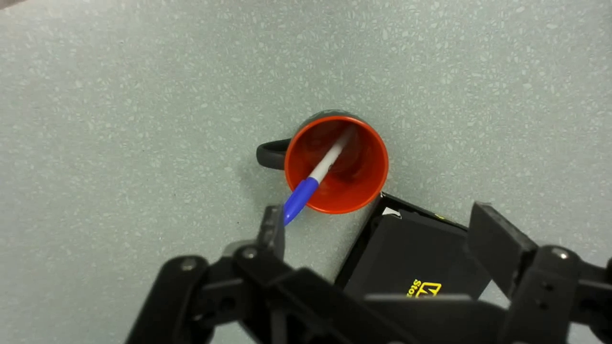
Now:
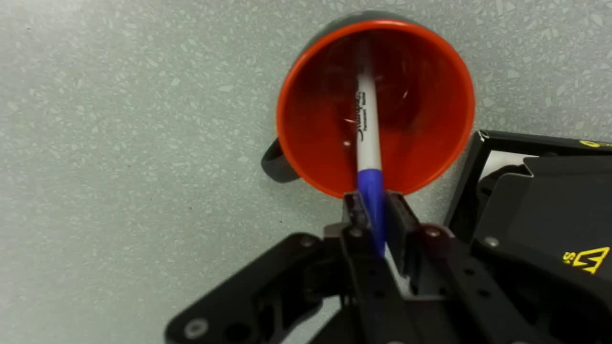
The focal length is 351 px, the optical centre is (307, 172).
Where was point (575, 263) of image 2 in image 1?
[420, 289]
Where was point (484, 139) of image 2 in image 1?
[382, 196]
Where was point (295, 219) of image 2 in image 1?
[248, 223]
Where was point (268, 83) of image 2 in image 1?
[263, 124]
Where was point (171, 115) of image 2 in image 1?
[191, 125]
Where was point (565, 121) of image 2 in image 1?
[429, 200]
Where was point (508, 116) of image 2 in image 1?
[399, 188]
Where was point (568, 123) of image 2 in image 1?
[431, 202]
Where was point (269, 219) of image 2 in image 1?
[230, 218]
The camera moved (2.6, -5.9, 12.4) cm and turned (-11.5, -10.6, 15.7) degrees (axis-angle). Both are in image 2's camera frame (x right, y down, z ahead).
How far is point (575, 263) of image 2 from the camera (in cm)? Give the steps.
Same point in image 1: (420, 289)
Lens distortion: small
Corrected for the turn = (420, 289) rotated by (11.5, 10.6, -15.7) degrees = (511, 177)
Disparity in y = 177 − 263 = -86 px
Pixels from centre = 177 − 172 = 5 px
Depth = (focal length × move down − pixels from centre × move ahead) / disparity = (351 × (-5.9) − 5 × 12.4) / (-86) = (-2070.9 − 62) / (-86) = -2132.9 / (-86) = 24.8 cm
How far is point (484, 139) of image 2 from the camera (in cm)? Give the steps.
Same point in image 1: (382, 196)
Lens distortion: small
Corrected for the turn = (382, 196) rotated by (11.5, 10.6, -15.7) degrees = (448, 93)
Disparity in y = 93 − 139 = -46 px
Pixels from centre = 93 − 172 = -79 px
Depth = (focal length × move down − pixels from centre × move ahead) / disparity = (351 × (-5.9) − (-79) × 12.4) / (-46) = (-2070.9 − (-979.6)) / (-46) = -1091.3 / (-46) = 23.7 cm
